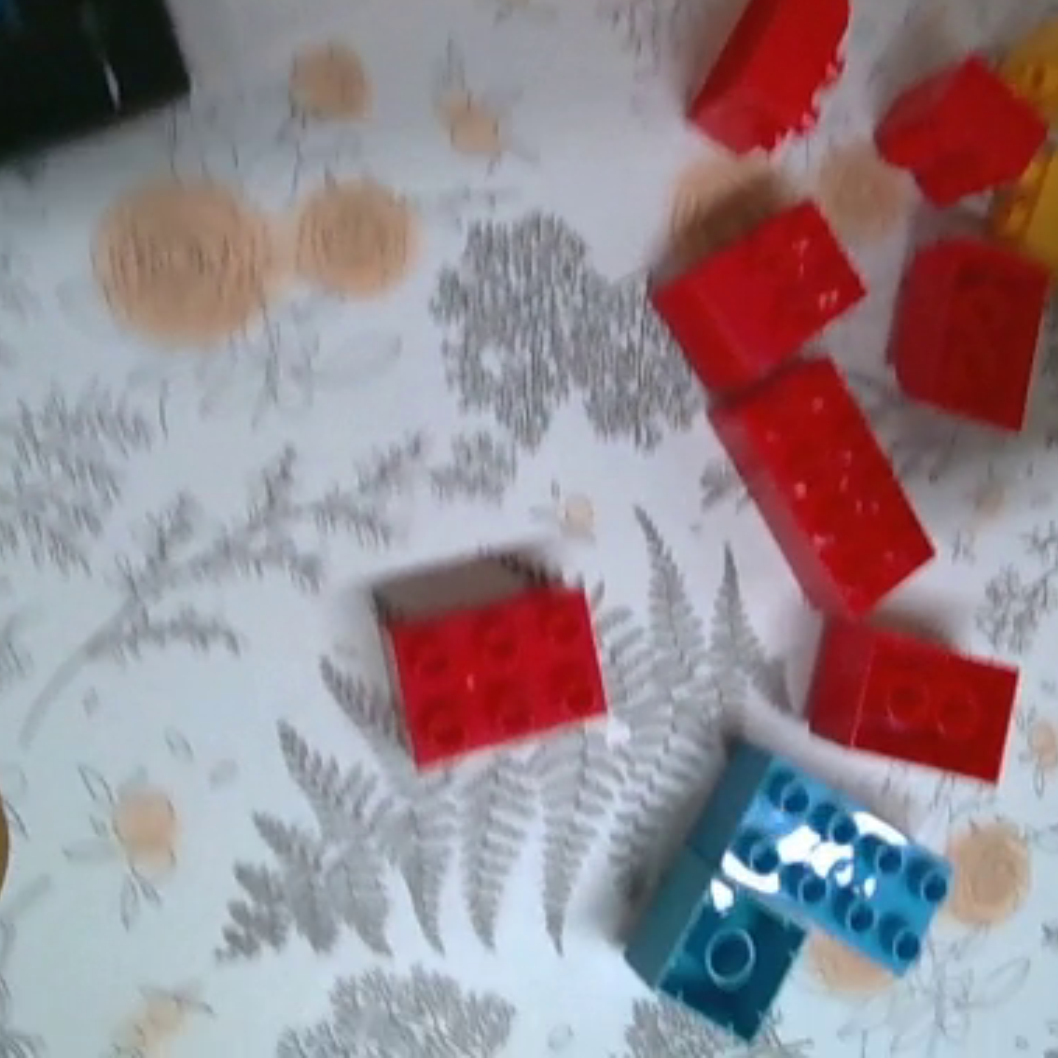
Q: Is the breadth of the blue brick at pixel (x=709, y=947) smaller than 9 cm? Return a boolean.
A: True
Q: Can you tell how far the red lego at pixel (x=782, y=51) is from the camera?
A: 27.5 cm from the camera.
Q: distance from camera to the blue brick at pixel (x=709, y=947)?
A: Depth: 26.3 cm.
